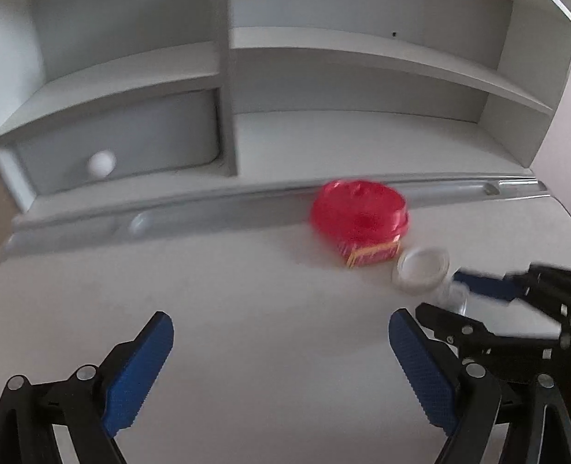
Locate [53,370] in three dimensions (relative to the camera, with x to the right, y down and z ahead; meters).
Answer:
(-0.162, 0.097, 0.131)

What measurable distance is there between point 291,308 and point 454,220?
19.1 cm

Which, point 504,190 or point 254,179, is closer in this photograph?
point 254,179

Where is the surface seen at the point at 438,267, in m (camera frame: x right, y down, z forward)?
(0.126, 0.029, 0.210)

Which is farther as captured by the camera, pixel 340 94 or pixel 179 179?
pixel 340 94

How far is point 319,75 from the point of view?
347 mm

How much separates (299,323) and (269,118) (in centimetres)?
28.4

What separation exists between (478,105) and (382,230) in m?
0.441

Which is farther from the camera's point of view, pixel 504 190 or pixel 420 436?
pixel 504 190

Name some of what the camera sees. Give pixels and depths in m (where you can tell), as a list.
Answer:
- box [371, 254]: 0.205 m
- ring [423, 269]
- lid [358, 213]: 0.202 m

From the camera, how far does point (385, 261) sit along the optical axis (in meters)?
0.214

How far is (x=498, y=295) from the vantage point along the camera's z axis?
0.513 feet

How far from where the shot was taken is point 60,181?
237 millimetres

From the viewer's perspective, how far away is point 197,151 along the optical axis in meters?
0.262

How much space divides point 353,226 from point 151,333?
156 millimetres

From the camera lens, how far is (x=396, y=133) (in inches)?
14.29

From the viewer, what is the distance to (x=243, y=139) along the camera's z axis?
32.1 cm

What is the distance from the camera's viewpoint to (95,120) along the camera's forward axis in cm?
20.3
